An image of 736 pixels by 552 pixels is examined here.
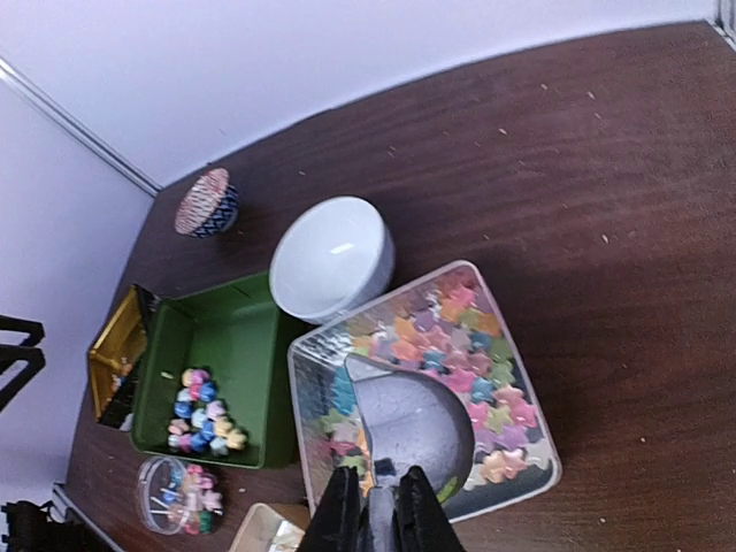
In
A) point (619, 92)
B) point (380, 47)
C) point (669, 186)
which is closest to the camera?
point (669, 186)

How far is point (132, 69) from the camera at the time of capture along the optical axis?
55.2 centimetres

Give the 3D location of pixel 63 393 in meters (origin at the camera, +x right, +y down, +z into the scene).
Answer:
(-0.633, 0.246, 0.595)

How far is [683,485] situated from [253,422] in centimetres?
37.8

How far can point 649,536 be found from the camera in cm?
16.8

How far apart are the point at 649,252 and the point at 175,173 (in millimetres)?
905

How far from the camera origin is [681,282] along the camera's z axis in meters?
0.233

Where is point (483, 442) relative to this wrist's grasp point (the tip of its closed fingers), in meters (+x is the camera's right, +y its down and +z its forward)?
(0.076, 0.065, 0.160)

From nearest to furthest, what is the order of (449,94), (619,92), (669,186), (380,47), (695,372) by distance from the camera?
(695,372) < (669,186) < (619,92) < (449,94) < (380,47)

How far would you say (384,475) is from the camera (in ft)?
0.278

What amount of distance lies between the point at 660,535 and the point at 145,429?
1.613 ft

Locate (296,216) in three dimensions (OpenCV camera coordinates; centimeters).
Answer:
(-9.9, -7.2, 49.0)

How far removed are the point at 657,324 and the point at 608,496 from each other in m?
0.126

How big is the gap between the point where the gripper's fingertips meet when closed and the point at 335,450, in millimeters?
232

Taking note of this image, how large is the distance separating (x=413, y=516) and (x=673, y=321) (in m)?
0.265

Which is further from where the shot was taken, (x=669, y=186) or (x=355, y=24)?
(x=355, y=24)

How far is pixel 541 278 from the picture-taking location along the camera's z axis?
0.973 feet

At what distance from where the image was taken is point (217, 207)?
0.502 m

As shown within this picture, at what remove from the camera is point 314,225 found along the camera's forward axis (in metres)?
0.376

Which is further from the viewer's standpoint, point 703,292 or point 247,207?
point 247,207

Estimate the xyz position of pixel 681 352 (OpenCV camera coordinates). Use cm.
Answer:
(21.8, 5.6, 21.3)

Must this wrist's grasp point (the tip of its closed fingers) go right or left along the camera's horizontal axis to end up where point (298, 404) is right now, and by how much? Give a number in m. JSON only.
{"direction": "left", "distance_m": 0.062}

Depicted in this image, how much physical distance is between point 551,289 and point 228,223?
1.462 feet

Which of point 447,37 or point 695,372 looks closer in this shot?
point 695,372

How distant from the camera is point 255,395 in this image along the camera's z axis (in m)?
0.380

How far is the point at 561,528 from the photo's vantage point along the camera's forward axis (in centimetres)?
20.1

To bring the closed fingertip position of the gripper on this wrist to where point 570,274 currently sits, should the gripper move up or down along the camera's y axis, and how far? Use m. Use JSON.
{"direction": "up", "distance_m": 0.054}
